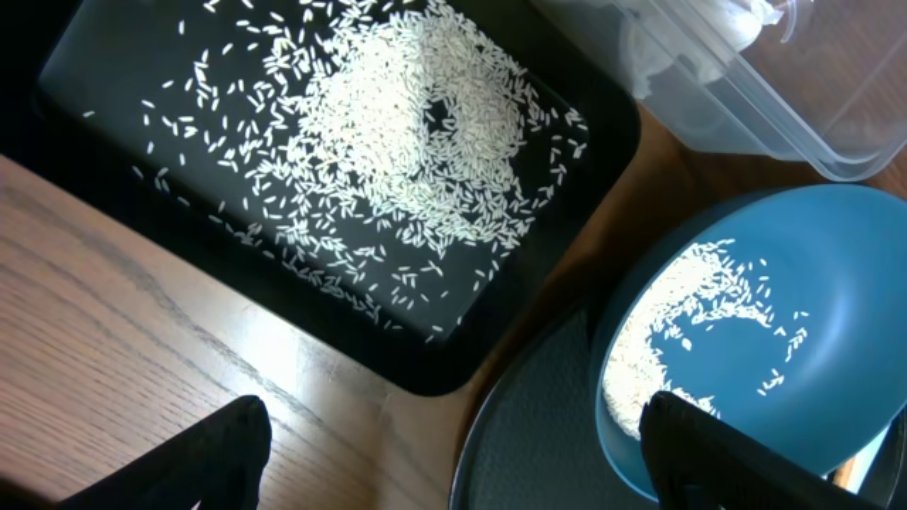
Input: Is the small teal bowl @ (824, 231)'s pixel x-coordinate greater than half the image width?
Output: Yes
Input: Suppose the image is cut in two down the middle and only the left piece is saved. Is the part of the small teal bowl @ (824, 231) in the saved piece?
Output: No
